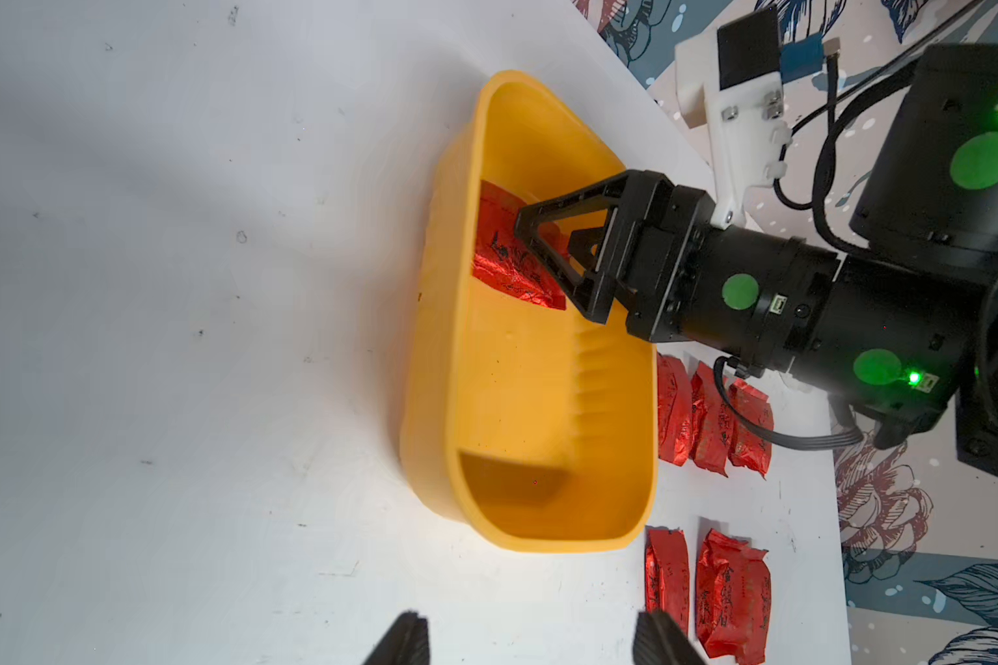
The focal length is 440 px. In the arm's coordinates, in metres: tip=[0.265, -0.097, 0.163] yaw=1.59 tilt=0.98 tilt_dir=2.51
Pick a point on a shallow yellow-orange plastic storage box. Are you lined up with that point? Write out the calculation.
Shallow yellow-orange plastic storage box: at (527, 435)
Where the gripper would land if it went straight down: (318, 560)
Error right in the image ≈ 0.119 m
Error up in the image ≈ 0.064 m
Image right, in the arm's axes = (cos(yaw), sin(yaw)) = (cos(1.59), sin(1.59)) = (-0.019, 1.000)
Image up, in the arm's axes = (-sin(yaw), cos(yaw)) = (-1.000, -0.019)
Move = error right × image right + error up × image up = 0.119 × (-0.019, 1.000) + 0.064 × (-1.000, -0.019) = (-0.066, 0.118) m
New position = tip + move = (0.265, -0.097) + (-0.066, 0.118) = (0.199, 0.021) m
Distance to move = √((-0.066)² + 0.118²) = 0.135 m
Lined up (within 0.02 m)? 0.135 ≥ 0.02, so no
